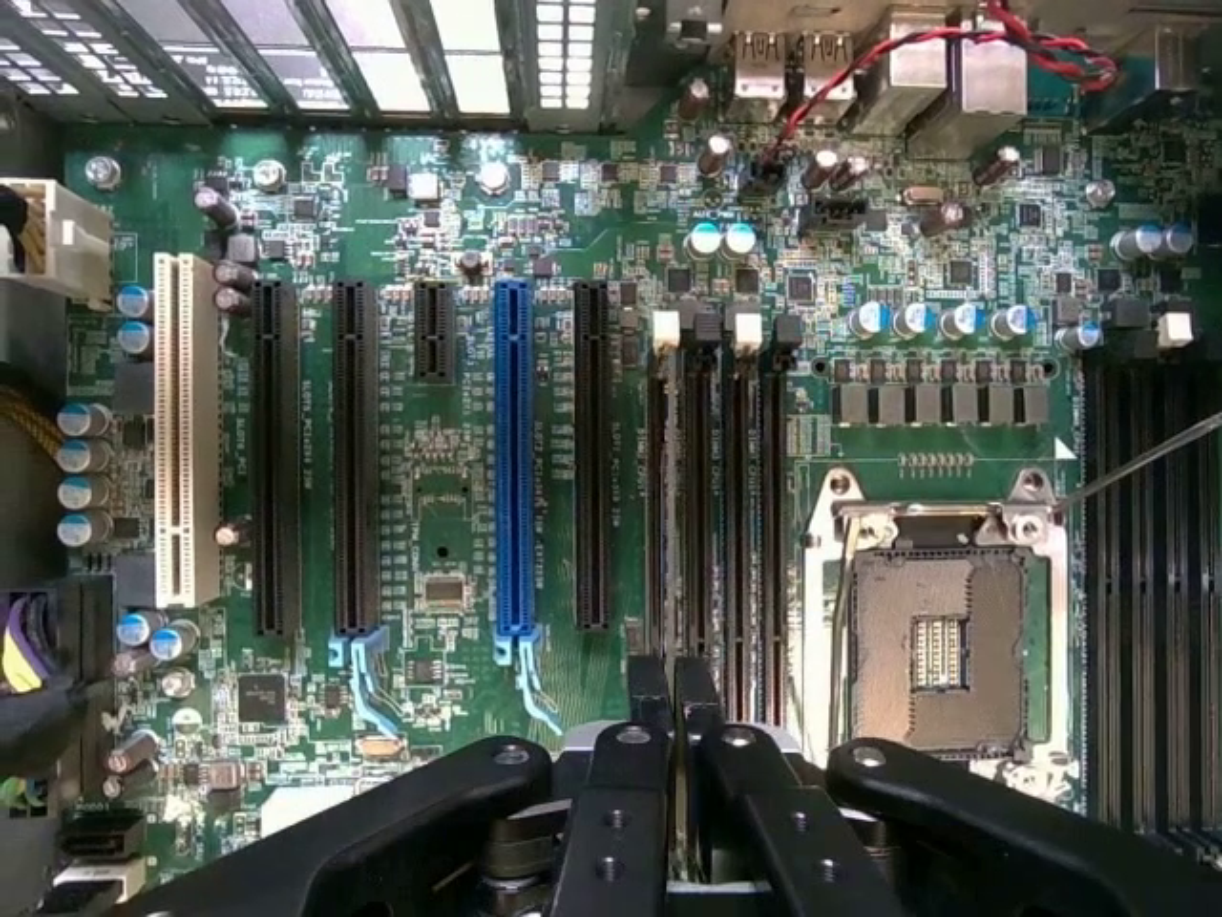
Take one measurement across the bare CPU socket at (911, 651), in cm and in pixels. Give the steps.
Actual size ≈ 4.8 cm
Edge pixels: (852, 650), (1020, 654)
Size in pixels = √((1020 - 852)² + (654 - 650)²) = 168 px
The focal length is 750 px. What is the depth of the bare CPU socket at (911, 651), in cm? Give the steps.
Depth = focal length × actual size / size in pixels = 750 × 4.8 / 168 = 21.4 cm
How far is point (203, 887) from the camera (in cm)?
7.3
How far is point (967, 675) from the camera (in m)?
0.207
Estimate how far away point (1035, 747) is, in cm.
20.9
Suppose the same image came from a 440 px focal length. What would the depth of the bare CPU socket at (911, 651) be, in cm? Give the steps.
Depth = focal length × actual size / size in pixels = 440 × 4.8 / 168 = 12.6 cm
